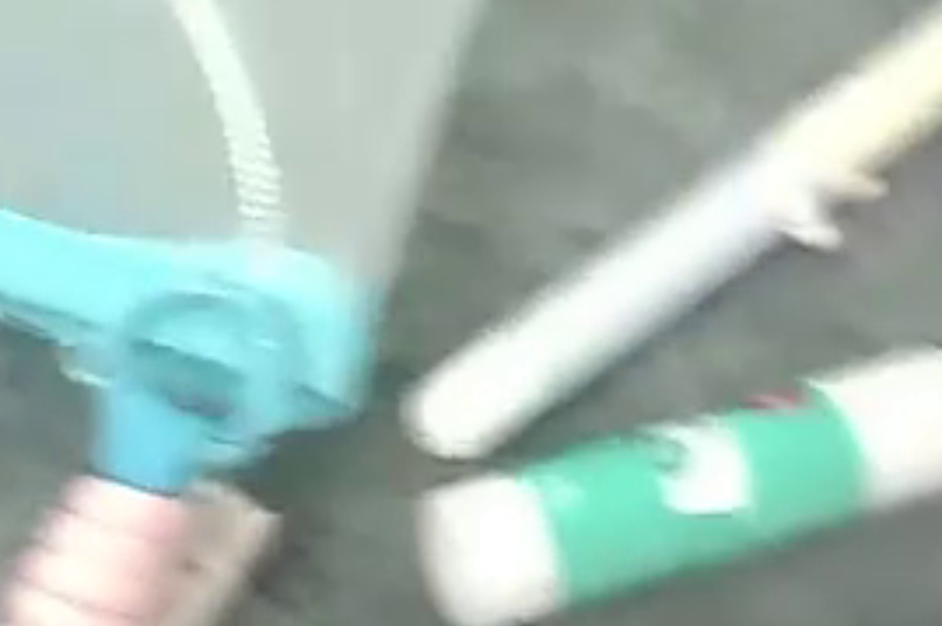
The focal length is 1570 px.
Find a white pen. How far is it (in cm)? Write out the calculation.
Pixel: (838, 141)
Opposite edges: (749, 149), (821, 248)
Size in pixels = sqrt((821 - 749)^2 + (248 - 149)^2) = 122 px
Real size: about 1.8 cm
Distance = focal length * real size / size in pixels = 1570 * 1.8 / 122 = 23.2 cm
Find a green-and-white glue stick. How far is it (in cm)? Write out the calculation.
Pixel: (604, 519)
Opposite edges: (692, 420), (734, 557)
Size in pixels = sqrt((734 - 692)^2 + (557 - 420)^2) = 143 px
Real size: about 2.0 cm
Distance = focal length * real size / size in pixels = 1570 * 2.0 / 143 = 22.0 cm
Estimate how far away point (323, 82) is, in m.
0.23
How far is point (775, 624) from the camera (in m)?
0.23
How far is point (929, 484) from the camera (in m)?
0.23
